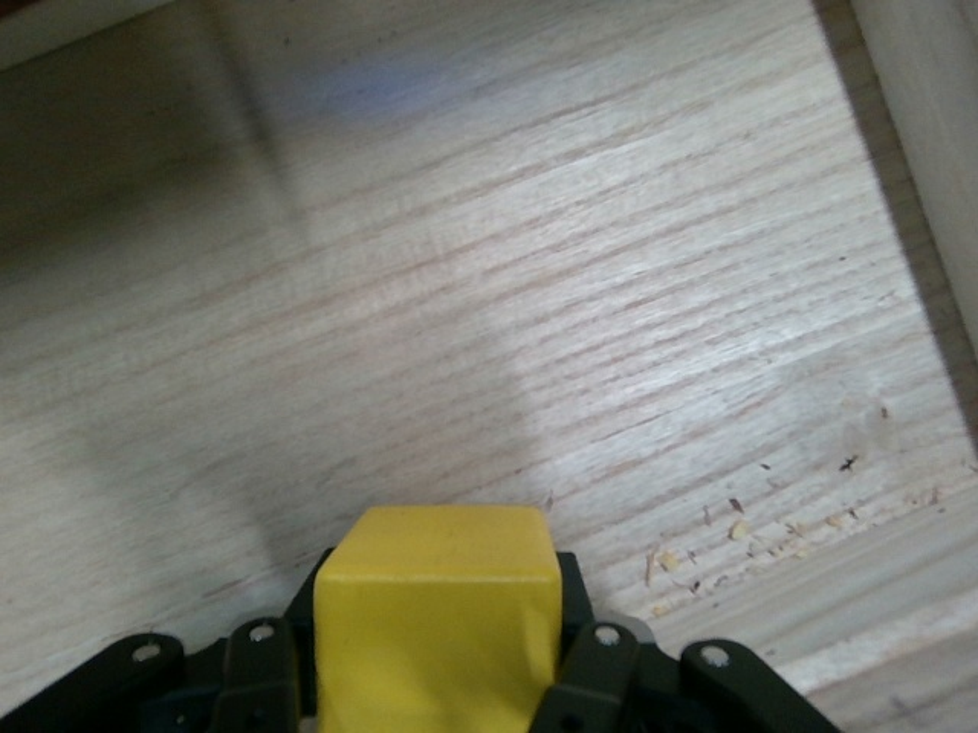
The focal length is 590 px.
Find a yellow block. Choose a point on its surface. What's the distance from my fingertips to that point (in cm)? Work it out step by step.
Where the fingertips would meet: pixel (453, 584), depth: about 16.4 cm
Yellow block: pixel (436, 602), depth: about 11.5 cm
Forward = object depth - fingertip depth = 11.5 - 16.4 = -4.9 cm
Right of the fingertips: about 0.0 cm
Down from the fingertips: about -1.4 cm
Distance = sqrt(forward^2 + right^2 + down^2) = sqrt((-4.9)^2 + 0.0^2 + (-1.4)^2) = 5.1 cm
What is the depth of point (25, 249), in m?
0.16
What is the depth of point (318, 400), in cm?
16.6
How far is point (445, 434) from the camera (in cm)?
16.7
